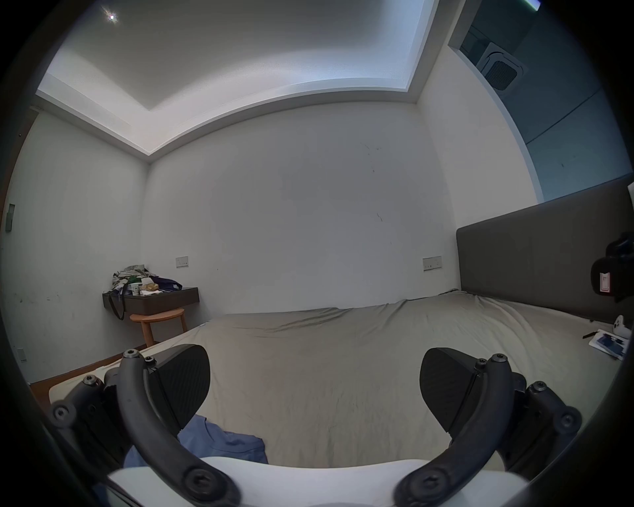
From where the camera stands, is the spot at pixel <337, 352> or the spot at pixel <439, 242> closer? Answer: spot at pixel <337, 352>
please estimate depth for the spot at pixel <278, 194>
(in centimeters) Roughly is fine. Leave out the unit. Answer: 143
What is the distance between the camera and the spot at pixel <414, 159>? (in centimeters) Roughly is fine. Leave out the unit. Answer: 133
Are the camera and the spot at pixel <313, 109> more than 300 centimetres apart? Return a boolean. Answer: False
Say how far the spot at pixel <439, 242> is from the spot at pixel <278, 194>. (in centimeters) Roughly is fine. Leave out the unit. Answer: 134
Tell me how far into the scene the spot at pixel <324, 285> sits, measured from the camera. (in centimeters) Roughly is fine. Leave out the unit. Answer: 137
